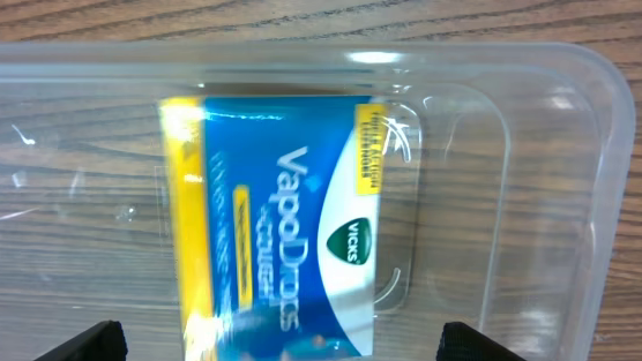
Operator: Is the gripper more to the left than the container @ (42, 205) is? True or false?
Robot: false
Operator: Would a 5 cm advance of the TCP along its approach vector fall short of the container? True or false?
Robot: true
